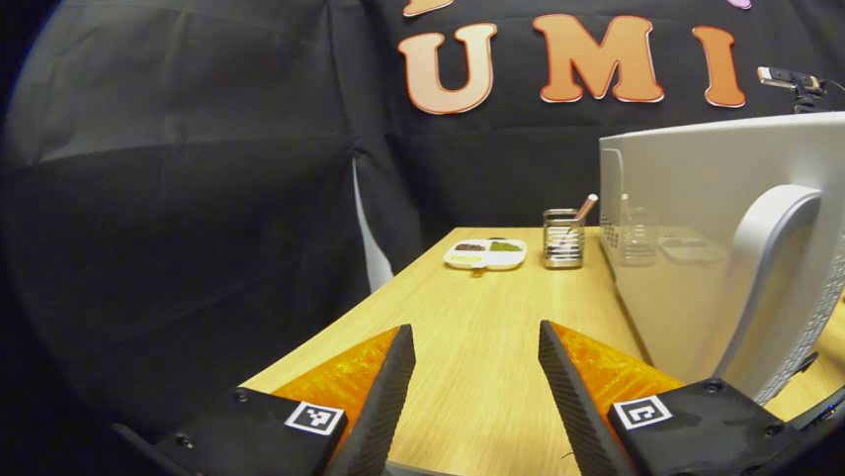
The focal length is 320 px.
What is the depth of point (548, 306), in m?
0.411
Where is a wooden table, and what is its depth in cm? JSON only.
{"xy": [485, 329], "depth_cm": 36.0}
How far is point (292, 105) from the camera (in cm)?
76.5
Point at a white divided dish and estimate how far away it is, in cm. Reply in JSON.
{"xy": [485, 253], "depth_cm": 64.3}
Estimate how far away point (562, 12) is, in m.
0.786
